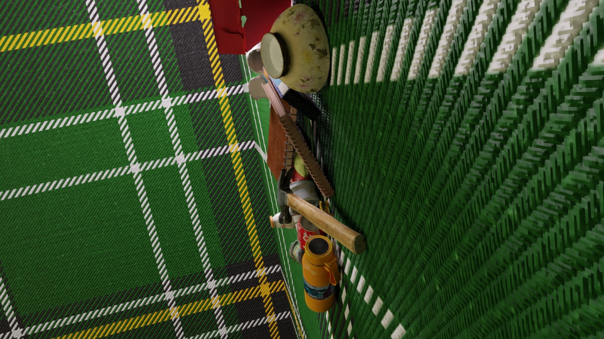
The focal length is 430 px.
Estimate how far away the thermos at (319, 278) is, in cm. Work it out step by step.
Opposite edges: (318, 235), (324, 312)
Actual size across the view ≈ 17.7 cm
Size in the image = √((324 - 318)² + (312 - 235)²) = 77 px
Depth = focal length · actual size / size in the image = 430 · 17.7 / 77 = 98.8 cm
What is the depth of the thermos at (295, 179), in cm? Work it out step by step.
Opposite edges: (295, 153), (296, 223)
Actual size across the view ≈ 18.8 cm
Size in the image = √((296 - 295)² + (223 - 153)²) = 70 px
Depth = focal length · actual size / size in the image = 430 · 18.8 / 70 = 115.5 cm
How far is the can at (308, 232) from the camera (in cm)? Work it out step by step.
Opposite edges: (300, 217), (303, 250)
Actual size across the view ≈ 8.0 cm
Size in the image = √((303 - 300)² + (250 - 217)²) = 33 px
Depth = focal length · actual size / size in the image = 430 · 8.0 / 33 = 104.2 cm
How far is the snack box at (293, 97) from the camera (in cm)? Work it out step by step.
Opposite edges: (273, 80), (319, 116)
Actual size across the view ≈ 11.1 cm
Size in the image = √((319 - 273)² + (116 - 80)²) = 58 px
Depth = focal length · actual size / size in the image = 430 · 11.1 / 58 = 82.3 cm
